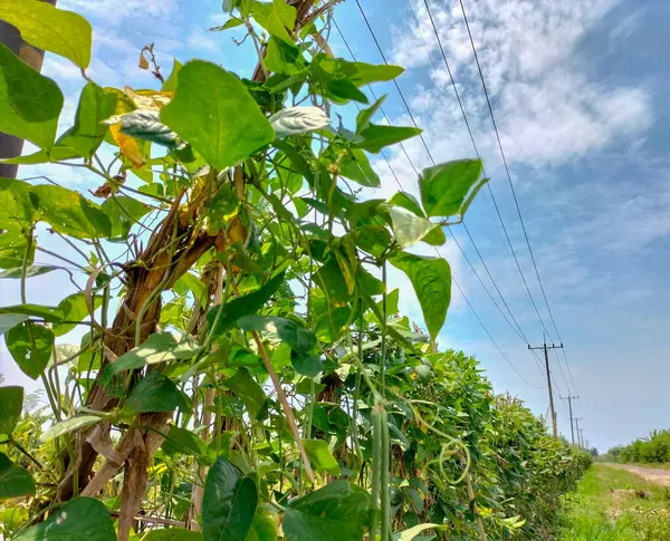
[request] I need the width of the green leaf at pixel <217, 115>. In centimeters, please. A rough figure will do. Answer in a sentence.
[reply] My estimate is 7cm.
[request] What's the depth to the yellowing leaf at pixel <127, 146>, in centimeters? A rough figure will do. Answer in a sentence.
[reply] I'd estimate 81cm.
